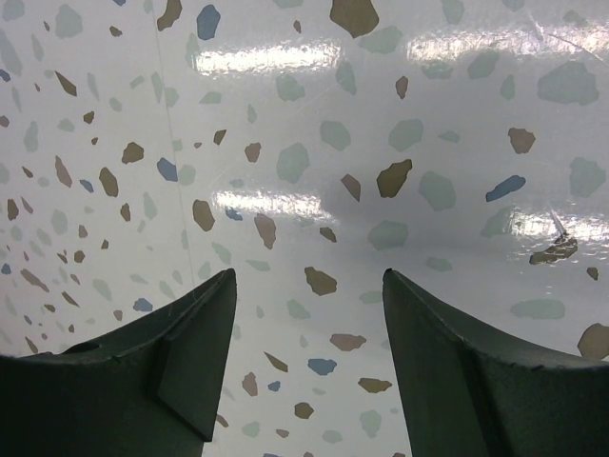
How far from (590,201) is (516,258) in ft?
0.116

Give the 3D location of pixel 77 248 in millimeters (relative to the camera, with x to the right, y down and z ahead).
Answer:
(-170, 10, 268)

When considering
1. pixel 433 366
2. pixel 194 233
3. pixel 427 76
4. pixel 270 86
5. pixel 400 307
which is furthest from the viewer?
pixel 194 233

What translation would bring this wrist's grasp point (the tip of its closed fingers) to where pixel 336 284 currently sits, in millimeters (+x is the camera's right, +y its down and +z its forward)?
(14, 9, 50)

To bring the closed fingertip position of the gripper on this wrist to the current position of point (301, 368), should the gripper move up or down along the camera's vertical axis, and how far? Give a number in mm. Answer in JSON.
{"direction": "down", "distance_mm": 65}

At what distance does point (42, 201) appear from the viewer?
265 mm

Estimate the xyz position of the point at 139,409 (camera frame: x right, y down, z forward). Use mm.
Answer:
(-31, 32, 67)

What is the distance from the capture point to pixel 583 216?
0.483ft

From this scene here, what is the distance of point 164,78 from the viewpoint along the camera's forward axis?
194mm

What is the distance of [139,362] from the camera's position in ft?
0.220

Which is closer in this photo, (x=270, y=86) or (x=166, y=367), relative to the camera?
(x=166, y=367)

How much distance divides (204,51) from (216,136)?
0.133 ft

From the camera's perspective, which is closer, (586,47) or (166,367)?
(166,367)

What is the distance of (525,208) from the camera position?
154 mm

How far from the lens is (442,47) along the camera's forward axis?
145 mm

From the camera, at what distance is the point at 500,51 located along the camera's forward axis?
0.139 meters

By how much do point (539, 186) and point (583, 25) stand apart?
2.24 inches

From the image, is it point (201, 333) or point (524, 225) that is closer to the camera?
point (201, 333)

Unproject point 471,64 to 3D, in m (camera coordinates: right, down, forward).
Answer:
(0.062, -0.066, 0.143)

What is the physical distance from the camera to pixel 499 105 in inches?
5.70

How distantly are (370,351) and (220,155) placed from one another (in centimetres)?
13.4

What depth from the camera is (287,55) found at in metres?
0.167

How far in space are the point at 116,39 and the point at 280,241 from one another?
0.138 meters

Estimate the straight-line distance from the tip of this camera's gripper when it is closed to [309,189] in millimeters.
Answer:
54

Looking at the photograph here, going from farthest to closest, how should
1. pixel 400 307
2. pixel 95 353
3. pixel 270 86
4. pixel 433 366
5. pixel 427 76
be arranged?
pixel 270 86
pixel 427 76
pixel 400 307
pixel 433 366
pixel 95 353

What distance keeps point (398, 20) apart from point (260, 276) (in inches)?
5.68

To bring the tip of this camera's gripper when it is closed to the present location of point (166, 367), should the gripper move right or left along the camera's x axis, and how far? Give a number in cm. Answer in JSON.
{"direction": "left", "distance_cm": 2.9}
